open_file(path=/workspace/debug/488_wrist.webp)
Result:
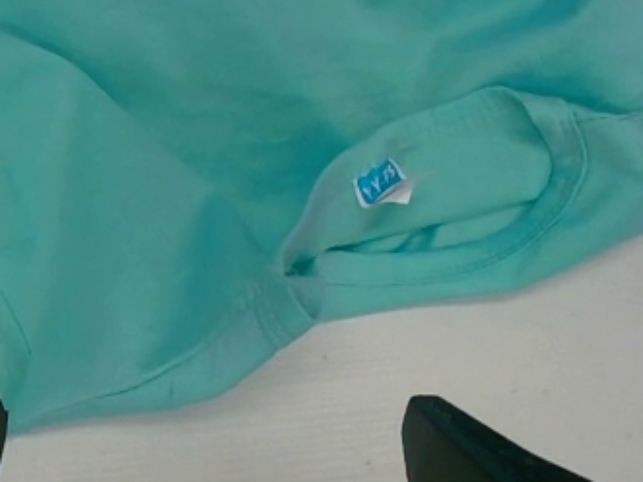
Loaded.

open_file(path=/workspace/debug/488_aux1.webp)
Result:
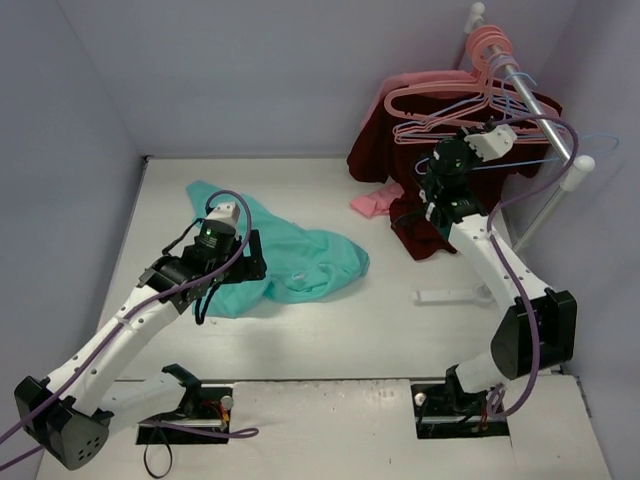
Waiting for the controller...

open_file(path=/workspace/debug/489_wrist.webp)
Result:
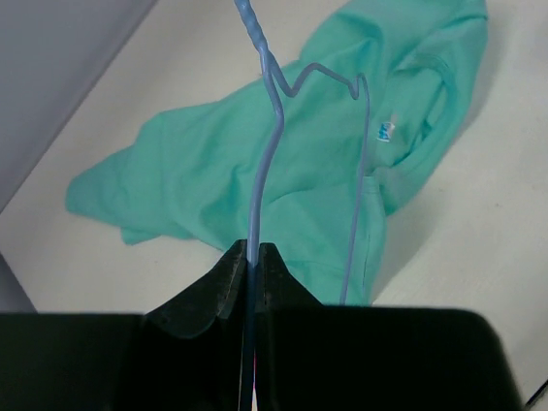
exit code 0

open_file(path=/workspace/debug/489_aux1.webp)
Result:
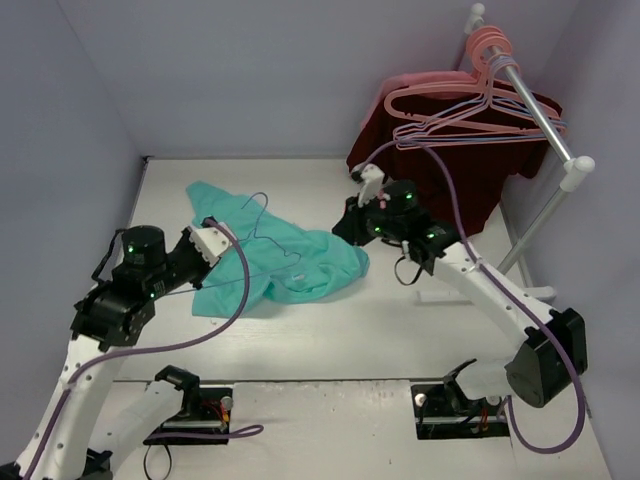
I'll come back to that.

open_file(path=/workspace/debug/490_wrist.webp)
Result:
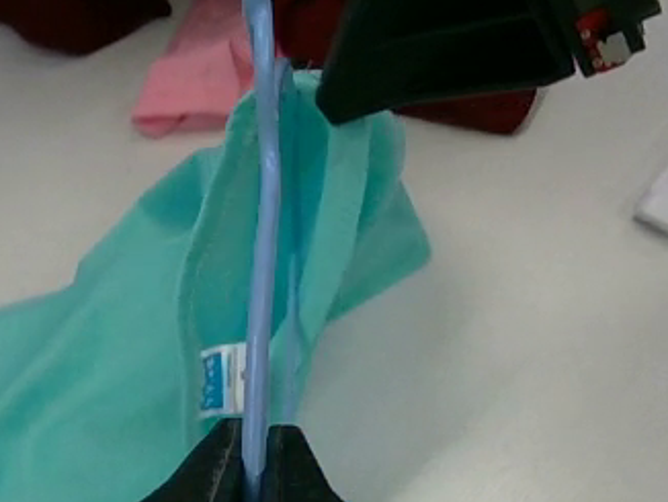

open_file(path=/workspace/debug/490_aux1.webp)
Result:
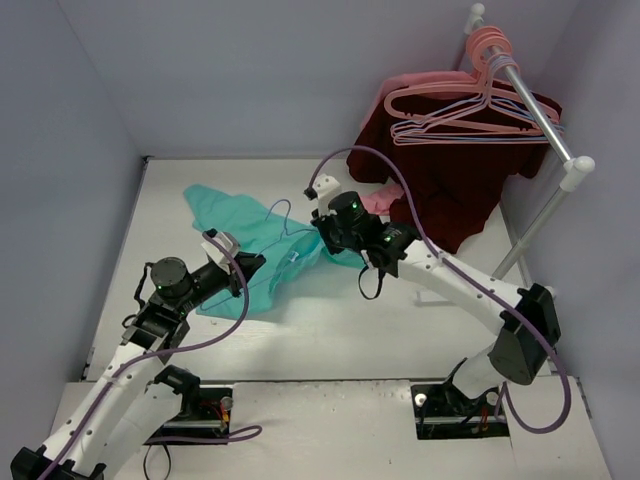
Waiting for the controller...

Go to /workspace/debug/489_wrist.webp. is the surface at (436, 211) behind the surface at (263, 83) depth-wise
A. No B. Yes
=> A
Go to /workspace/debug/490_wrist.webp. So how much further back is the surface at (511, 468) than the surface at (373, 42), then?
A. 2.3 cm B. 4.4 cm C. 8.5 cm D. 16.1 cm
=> D
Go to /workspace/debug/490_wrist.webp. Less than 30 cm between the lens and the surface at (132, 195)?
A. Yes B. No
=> B
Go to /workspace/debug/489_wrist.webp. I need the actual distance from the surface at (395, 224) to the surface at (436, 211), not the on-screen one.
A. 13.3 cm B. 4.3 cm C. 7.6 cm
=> B
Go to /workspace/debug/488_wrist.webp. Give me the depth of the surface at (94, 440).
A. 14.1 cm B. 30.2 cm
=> B
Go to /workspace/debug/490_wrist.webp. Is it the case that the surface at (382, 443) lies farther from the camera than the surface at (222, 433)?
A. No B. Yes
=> B
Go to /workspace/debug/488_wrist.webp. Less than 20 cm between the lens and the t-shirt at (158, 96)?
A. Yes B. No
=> B
